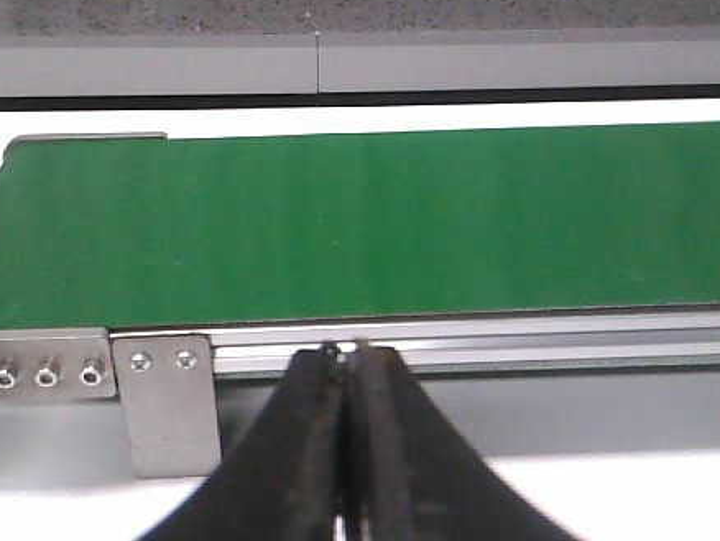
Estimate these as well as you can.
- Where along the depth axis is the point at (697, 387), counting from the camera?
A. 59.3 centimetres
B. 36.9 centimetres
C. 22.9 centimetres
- B
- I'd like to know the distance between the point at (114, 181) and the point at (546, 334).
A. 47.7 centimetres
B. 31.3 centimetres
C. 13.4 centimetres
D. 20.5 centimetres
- D
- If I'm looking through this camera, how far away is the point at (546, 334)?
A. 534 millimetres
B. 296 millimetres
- B
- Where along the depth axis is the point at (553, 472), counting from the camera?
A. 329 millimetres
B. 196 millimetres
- A
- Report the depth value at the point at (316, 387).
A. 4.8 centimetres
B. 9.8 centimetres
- B
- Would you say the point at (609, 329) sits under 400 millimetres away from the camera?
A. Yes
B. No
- A
